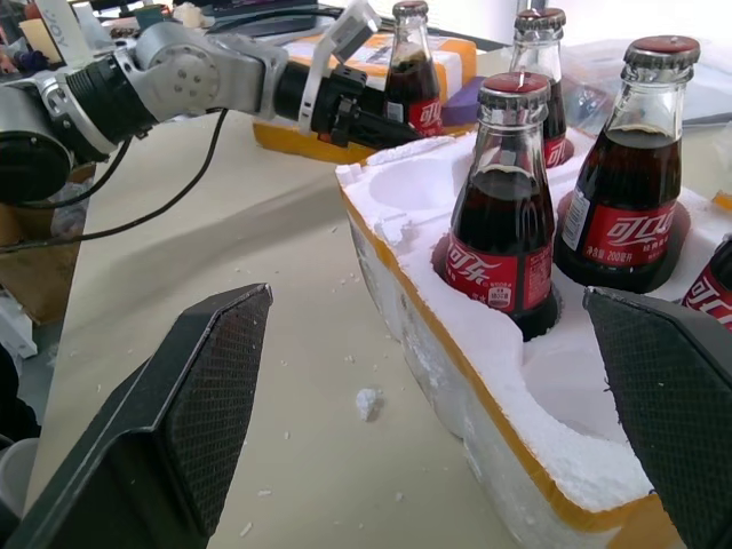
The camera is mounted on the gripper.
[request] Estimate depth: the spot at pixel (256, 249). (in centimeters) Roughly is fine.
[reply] 43 centimeters
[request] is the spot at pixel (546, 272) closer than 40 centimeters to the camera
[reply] Yes
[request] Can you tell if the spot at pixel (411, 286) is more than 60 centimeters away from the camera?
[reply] No
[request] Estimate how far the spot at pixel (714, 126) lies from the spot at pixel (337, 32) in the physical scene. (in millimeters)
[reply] 438 millimeters
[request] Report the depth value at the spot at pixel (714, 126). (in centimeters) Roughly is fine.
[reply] 50 centimeters
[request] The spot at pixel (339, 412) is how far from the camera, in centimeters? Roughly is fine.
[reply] 29 centimeters
